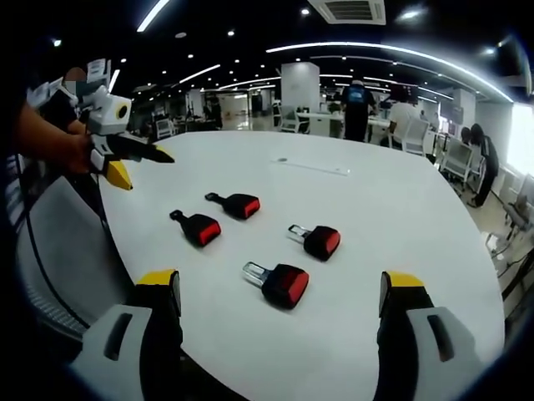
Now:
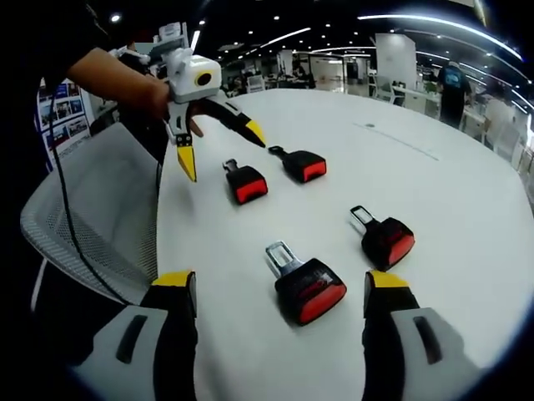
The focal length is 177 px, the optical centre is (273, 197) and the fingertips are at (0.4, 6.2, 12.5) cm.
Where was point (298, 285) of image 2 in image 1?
[277, 283]
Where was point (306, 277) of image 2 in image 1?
[281, 277]
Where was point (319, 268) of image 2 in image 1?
[286, 268]
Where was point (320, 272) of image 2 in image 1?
[288, 269]
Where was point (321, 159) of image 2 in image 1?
[254, 197]
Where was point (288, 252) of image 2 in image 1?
[258, 266]
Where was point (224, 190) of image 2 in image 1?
[184, 238]
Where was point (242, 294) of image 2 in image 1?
[238, 305]
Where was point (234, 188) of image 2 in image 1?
[193, 234]
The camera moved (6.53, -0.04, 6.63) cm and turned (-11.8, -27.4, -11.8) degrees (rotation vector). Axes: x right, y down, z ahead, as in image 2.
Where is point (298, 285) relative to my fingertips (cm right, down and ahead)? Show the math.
In image 1: (277, 283)
Lens distortion: small
Corrected for the turn = (277, 283) rotated by (11.8, 27.4, 11.8) degrees = (350, 256)
Disparity in x = 350 - 298 = 52 px
Pixels from centre = 350 - 273 = 77 px
Depth = (focal length * move right - pixels from centre * move ahead) / disparity = (177 * 6.53 - 77 * 6.63) / 52 = (1155.81 - 510.51) / 52 = 645.3 / 52 = 12.4 cm
Right of the camera ~ 2.0 cm
Down from the camera ~ 6.8 cm
From the fingertips = (right, down, depth) - fingertips = (2.0, 6.8, 12.4) - (0.4, 6.2, 12.5) = (1.6, 0.6, -0.1) cm
Would the fingertips close on that exact spot? yes
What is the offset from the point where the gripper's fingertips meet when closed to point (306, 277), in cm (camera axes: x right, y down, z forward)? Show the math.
In image 1: (281, 277)
Lens distortion: too large to triangulate
Depth ~ 13.3 cm
Right of the camera ~ 2.8 cm
Down from the camera ~ 6.6 cm
From the fingertips = (right, down, depth) - fingertips = (2.8, 6.6, 13.3) - (0.4, 6.2, 12.5) = (2.4, 0.4, 0.8) cm
Would the fingertips close on that exact spot? maybe
